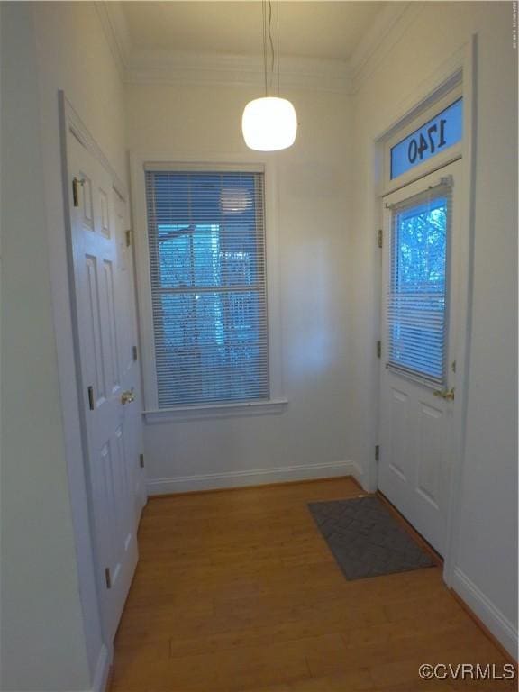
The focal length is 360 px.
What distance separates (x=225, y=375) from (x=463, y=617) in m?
1.89

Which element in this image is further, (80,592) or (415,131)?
(415,131)

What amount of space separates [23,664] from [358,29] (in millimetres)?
3409

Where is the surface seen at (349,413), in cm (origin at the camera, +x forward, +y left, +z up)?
(288, -72, -54)

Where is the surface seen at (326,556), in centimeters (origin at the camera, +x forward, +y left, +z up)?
(204, -38, -119)

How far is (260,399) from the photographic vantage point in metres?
2.77

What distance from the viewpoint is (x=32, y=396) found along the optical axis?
3.58 feet

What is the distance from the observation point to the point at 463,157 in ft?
5.17

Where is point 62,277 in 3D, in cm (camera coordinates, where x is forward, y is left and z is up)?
(116, 63, 22)

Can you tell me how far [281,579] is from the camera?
1.88m

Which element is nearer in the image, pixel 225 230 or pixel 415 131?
pixel 415 131

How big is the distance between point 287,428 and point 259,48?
2617 millimetres

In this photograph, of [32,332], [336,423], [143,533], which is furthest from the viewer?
[336,423]

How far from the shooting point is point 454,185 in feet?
5.65

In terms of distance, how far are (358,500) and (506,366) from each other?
1585mm

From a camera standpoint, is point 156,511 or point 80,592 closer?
point 80,592

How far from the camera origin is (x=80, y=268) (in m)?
1.30

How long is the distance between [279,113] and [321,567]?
2.28 metres

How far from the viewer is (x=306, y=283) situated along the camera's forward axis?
2697 millimetres

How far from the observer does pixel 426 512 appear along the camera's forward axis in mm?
2094

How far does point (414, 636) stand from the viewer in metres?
1.54

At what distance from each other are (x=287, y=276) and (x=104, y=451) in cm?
173

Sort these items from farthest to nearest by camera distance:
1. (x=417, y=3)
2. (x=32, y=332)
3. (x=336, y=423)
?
(x=336, y=423)
(x=417, y=3)
(x=32, y=332)
